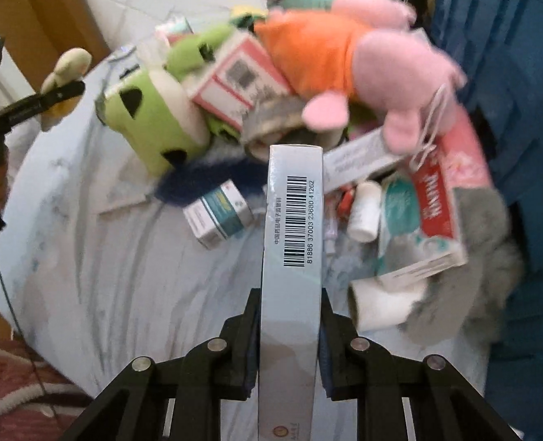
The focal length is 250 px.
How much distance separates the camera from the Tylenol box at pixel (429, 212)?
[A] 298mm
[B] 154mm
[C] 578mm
B

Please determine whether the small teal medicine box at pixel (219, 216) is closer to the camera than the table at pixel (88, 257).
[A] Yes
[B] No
A

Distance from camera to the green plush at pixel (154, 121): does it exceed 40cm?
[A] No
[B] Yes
A

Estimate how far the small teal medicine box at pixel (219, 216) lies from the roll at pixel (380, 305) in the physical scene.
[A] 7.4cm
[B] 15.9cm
B

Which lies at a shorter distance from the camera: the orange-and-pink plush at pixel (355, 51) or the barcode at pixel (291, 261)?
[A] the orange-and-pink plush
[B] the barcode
B

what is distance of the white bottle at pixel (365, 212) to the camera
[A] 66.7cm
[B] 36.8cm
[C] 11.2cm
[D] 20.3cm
D

